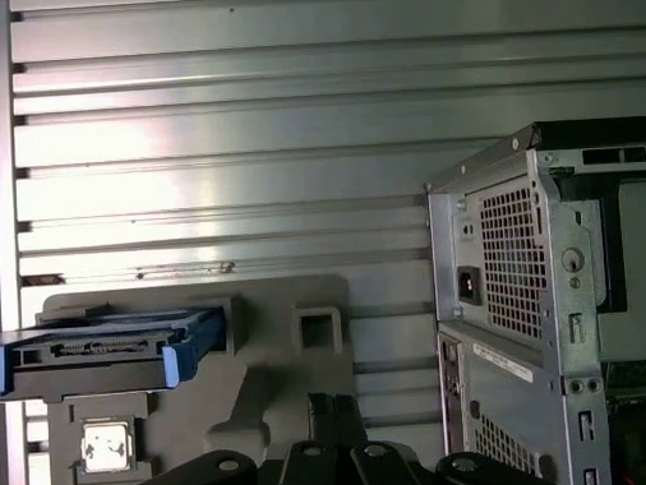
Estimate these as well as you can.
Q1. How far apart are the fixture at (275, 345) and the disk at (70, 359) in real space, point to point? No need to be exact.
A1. 17 centimetres.

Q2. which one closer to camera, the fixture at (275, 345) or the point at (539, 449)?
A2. The point at (539, 449).

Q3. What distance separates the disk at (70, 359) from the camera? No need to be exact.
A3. 21 centimetres.

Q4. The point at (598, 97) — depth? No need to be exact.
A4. 39 centimetres.

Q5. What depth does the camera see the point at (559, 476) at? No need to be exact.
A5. 21 centimetres.

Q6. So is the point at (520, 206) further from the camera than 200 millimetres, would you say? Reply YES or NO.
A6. YES.

